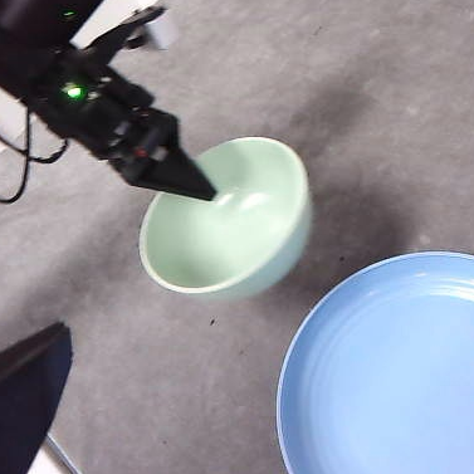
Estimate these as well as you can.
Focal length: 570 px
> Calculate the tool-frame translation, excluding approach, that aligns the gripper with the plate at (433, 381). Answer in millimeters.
Shift 101 mm right and 174 mm down.
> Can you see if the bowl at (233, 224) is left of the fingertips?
Yes
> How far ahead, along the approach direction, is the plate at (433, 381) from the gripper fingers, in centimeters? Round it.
Around 20 cm forward.
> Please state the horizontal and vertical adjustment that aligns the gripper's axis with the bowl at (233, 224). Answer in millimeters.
Shift 37 mm left and 108 mm down.
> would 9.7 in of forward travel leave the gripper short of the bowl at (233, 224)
Yes
